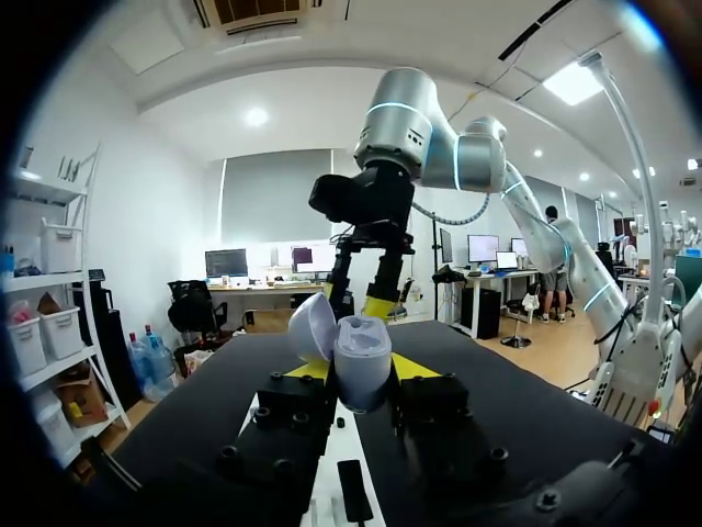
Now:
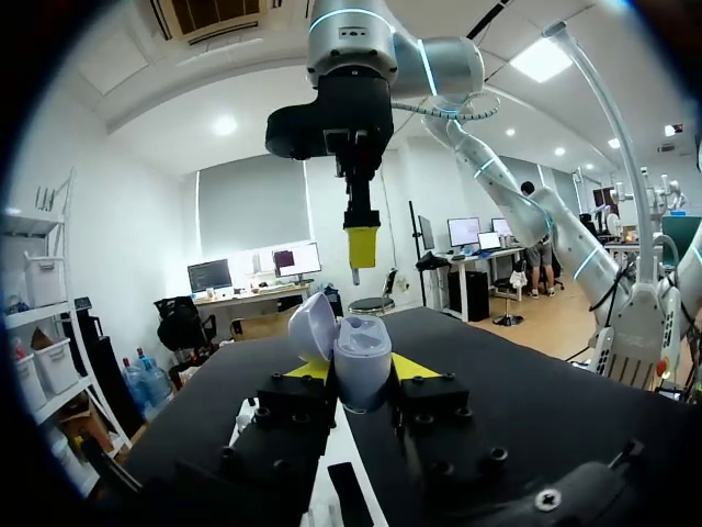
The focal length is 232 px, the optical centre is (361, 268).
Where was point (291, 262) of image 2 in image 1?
[309, 260]
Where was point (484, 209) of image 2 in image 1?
[505, 227]
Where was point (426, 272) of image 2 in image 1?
[441, 285]
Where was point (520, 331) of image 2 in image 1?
[526, 354]
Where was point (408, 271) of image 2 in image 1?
[423, 282]
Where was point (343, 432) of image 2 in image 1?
[347, 430]
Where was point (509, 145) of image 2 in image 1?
[536, 166]
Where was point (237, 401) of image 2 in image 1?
[248, 392]
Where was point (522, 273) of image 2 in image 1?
[535, 297]
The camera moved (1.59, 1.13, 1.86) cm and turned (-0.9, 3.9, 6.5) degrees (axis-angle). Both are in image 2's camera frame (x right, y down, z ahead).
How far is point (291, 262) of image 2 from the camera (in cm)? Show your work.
In image 1: (309, 260)
Lens distortion: small
Without the rotation = (309, 260) rotated by (0.9, -3.9, -6.5) degrees = (291, 263)
Parallax in y = 263 - 262 = 1 px, too small to triangulate
Depth by eye ≈ 259.1 cm
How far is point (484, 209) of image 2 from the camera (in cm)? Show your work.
In image 1: (505, 227)
Lens distortion: too large to triangulate
Depth by eye ≈ 315.6 cm
